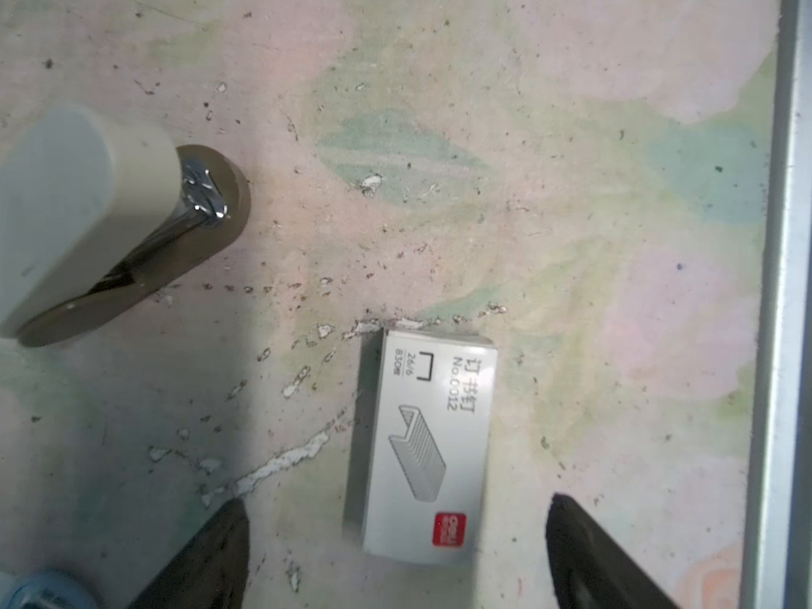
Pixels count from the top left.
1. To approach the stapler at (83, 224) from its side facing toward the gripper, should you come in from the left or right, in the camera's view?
Right
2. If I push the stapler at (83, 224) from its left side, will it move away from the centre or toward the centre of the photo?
Toward the centre
